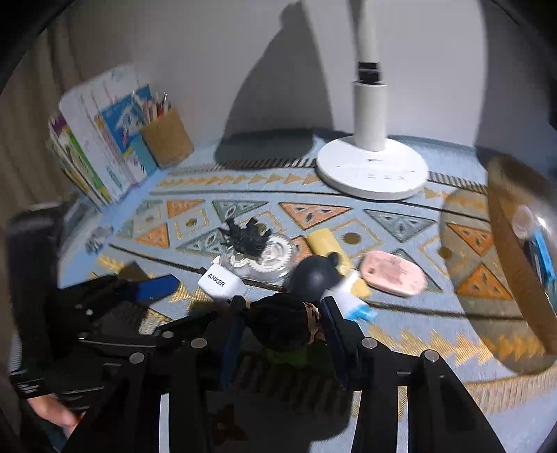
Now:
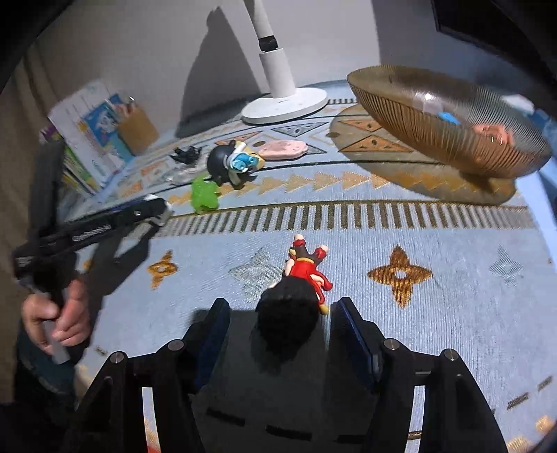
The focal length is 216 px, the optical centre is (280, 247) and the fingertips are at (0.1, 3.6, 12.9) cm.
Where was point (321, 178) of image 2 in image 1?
[436, 344]
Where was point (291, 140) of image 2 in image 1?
[403, 258]
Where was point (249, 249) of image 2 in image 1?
[348, 442]
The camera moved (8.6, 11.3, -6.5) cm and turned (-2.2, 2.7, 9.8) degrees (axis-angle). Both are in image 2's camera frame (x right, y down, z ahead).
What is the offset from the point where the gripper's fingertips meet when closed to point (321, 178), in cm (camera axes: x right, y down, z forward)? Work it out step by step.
Same point in image 1: (436, 344)
Lens distortion: too large to triangulate
Depth by eye: about 19.3 cm
Right of the camera: about 3.8 cm
Down from the camera: about -6.4 cm
From the fingertips = (right, down, depth) - fingertips = (3.8, -6.4, 19.3) - (0.1, 3.6, 12.9) = (3.7, -10.0, 6.4) cm
Between the fingers? no
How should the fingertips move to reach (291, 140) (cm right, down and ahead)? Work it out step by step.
Same point in image 1: (403, 258)
Lens distortion: too large to triangulate
Depth by eye: about 22.9 cm
Right of the camera: about 1.3 cm
Down from the camera: about -12.4 cm
From the fingertips = (right, down, depth) - fingertips = (1.3, -12.4, 22.9) - (0.1, 3.6, 12.9) = (1.2, -16.0, 10.0) cm
Between the fingers? no
